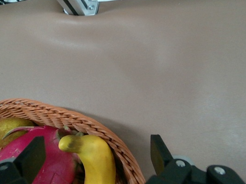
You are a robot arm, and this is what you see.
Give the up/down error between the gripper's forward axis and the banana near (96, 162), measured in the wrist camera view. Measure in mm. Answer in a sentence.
In the gripper frame, the banana near (96, 162)'s up/down displacement from the approach line is 55 mm down.
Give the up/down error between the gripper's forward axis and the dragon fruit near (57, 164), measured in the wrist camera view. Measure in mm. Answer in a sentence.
In the gripper frame, the dragon fruit near (57, 164)'s up/down displacement from the approach line is 60 mm down.
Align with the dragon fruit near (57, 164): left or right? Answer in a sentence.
To line up with the dragon fruit near (57, 164), the gripper must shift left.
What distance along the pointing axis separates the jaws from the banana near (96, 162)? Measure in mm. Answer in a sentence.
Along the tool axis, the banana near (96, 162) sits beyond the tool tip by 56 mm.
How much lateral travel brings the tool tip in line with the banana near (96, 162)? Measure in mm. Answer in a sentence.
The side-to-side move that centers the gripper on the banana near (96, 162) is 6 mm left.
